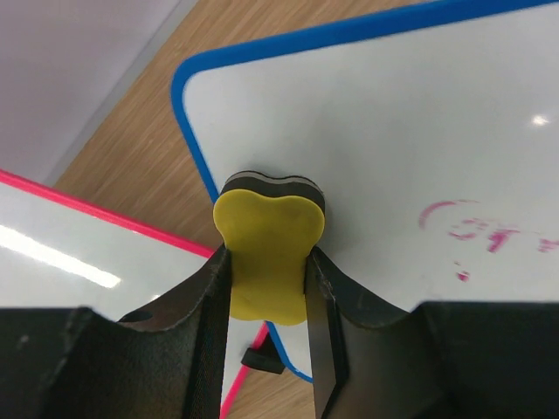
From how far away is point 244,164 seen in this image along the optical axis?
14.2cm

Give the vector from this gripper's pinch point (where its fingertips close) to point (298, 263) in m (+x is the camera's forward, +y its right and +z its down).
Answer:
(-0.014, 0.010, 0.002)

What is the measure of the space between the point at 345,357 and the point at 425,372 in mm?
30

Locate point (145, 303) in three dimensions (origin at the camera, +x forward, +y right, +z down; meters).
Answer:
(0.223, -0.088, 0.060)

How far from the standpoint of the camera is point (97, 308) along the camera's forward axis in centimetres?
21.7

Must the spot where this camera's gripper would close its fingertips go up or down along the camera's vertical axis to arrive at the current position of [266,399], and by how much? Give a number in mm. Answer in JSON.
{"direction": "down", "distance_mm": 126}

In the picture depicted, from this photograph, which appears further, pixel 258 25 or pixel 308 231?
pixel 258 25

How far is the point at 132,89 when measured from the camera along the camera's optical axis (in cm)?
33.9

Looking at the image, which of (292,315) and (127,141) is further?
(127,141)

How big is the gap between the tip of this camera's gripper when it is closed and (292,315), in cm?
2.9

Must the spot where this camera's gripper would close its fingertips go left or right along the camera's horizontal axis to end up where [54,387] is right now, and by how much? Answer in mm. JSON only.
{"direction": "left", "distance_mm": 17}

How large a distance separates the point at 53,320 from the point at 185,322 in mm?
36

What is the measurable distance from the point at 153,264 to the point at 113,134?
0.632ft

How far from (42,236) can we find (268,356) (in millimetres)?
161

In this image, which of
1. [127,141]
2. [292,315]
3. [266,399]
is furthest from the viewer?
[127,141]

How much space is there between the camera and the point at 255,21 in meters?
0.276

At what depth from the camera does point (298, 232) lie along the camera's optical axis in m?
0.129

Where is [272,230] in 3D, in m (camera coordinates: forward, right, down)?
(0.130, -0.003, 0.007)

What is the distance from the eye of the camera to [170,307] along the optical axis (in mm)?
81

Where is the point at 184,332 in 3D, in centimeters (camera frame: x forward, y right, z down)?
(6.2, -1.7, 2.2)

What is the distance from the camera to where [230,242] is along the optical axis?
134mm

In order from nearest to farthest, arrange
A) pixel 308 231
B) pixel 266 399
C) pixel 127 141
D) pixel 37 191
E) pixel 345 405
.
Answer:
pixel 345 405 < pixel 308 231 < pixel 37 191 < pixel 266 399 < pixel 127 141

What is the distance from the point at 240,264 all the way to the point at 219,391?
0.048 metres

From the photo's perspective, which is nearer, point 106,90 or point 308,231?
point 308,231

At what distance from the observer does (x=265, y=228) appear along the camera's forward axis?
0.425 ft

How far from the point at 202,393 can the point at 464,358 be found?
0.202 feet

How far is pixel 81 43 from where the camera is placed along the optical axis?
317 mm
